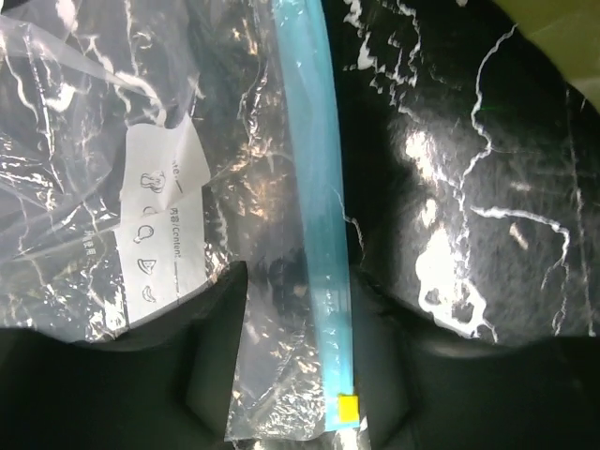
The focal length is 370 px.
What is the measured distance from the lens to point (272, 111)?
14.4cm

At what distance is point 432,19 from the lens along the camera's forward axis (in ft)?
0.418

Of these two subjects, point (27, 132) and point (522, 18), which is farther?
point (27, 132)

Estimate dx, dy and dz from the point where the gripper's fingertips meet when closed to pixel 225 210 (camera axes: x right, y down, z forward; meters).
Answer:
(-0.031, -0.027, 0.009)

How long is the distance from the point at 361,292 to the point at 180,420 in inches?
2.54

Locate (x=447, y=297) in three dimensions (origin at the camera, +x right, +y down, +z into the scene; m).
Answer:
(0.061, 0.029, 0.153)

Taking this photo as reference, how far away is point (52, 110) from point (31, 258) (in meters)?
0.076

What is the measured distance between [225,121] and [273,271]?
0.067 m

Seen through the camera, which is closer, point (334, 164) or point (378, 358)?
point (378, 358)

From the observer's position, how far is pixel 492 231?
0.143m

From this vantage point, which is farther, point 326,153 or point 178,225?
point 178,225

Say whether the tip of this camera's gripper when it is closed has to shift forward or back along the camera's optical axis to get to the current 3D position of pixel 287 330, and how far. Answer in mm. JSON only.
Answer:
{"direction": "forward", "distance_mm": 19}

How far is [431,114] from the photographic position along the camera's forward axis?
13.5 centimetres

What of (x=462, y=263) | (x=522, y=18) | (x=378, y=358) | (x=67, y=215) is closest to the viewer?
(x=378, y=358)

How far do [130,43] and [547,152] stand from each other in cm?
16.6

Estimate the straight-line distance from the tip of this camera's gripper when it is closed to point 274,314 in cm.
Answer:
2.9

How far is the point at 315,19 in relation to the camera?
5.13 inches

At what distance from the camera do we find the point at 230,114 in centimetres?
14.7

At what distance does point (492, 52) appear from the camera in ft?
0.416

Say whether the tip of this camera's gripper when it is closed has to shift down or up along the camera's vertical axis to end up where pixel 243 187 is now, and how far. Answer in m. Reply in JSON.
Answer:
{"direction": "up", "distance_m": 0.037}

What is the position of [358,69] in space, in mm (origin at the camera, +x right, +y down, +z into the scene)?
(21, -59, 135)

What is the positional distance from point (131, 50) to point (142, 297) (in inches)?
4.36

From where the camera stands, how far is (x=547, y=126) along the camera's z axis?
0.130m

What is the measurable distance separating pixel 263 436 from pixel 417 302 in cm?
10.8

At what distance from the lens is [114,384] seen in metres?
0.050

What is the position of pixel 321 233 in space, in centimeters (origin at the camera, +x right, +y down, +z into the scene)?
(0.8, 0.2, 15.2)

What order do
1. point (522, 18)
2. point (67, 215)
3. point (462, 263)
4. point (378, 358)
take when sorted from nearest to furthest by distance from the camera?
point (378, 358) → point (522, 18) → point (462, 263) → point (67, 215)
